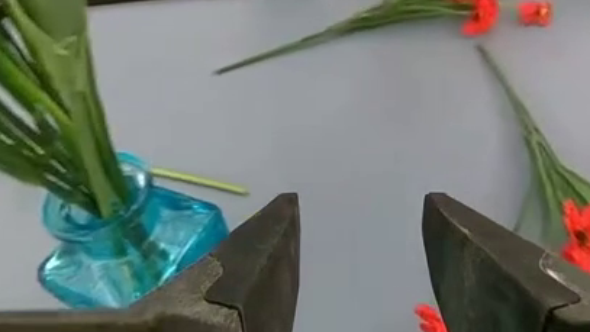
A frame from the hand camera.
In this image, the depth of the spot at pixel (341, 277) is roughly 301 millimetres.
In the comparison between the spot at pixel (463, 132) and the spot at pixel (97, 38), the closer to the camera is the spot at pixel (463, 132).
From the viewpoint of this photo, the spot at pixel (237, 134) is 404 millimetres away.
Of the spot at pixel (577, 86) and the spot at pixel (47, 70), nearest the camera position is the spot at pixel (47, 70).
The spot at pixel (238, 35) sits 512 millimetres from the camera.
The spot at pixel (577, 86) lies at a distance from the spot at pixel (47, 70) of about 393 millimetres.
